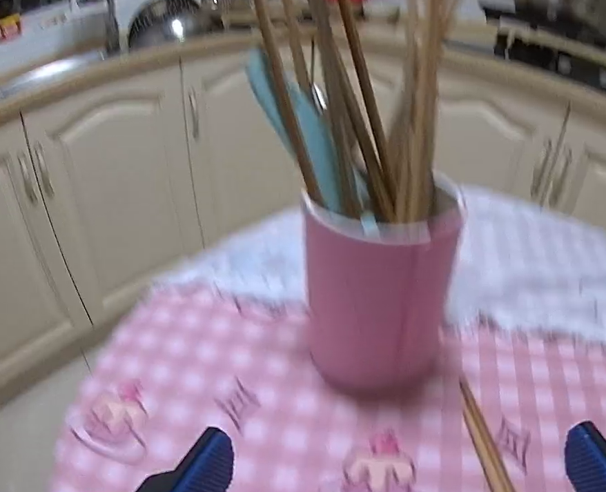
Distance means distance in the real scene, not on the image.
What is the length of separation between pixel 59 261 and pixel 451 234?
1.12 m

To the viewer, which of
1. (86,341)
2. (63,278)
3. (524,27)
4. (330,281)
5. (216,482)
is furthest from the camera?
(86,341)

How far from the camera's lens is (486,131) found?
0.88 meters

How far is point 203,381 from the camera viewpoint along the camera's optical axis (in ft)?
0.82

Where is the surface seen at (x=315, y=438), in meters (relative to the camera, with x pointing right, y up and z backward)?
(0.004, -0.103, -0.213)

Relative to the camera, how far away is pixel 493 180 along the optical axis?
35.85 inches

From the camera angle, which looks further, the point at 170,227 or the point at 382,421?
the point at 170,227

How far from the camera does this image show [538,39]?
0.81 metres

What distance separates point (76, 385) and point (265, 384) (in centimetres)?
113.1

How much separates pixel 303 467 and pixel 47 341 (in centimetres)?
118.4

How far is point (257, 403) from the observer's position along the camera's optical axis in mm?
234

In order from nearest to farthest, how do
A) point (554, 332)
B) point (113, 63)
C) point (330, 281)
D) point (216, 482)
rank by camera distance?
point (216, 482) → point (330, 281) → point (554, 332) → point (113, 63)

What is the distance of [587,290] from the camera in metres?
0.30

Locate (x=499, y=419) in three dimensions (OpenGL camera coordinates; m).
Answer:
(0.111, -0.099, -0.211)

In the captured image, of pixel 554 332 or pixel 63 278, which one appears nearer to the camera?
pixel 554 332

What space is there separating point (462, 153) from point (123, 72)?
86.2cm

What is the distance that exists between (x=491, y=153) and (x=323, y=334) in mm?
824

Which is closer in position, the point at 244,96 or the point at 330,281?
the point at 330,281

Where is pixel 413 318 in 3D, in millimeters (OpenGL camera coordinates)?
(54, -36, -203)

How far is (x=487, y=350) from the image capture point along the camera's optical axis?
256 mm

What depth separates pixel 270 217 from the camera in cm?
148.2

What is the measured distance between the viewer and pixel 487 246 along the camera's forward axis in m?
0.35

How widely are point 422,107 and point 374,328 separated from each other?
123mm
